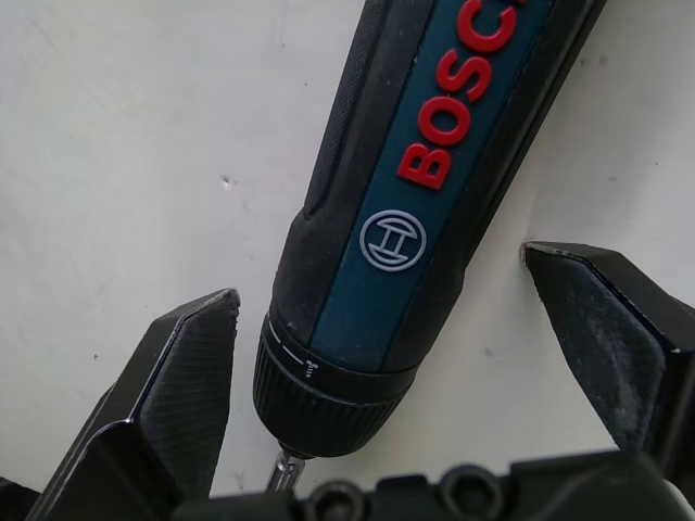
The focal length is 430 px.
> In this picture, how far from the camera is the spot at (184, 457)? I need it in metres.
0.070 m
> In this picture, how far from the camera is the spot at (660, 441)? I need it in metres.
0.063 m
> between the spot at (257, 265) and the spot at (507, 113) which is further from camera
The spot at (257, 265)
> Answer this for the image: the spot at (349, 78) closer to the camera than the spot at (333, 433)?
Yes
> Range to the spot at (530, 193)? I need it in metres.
0.102 m
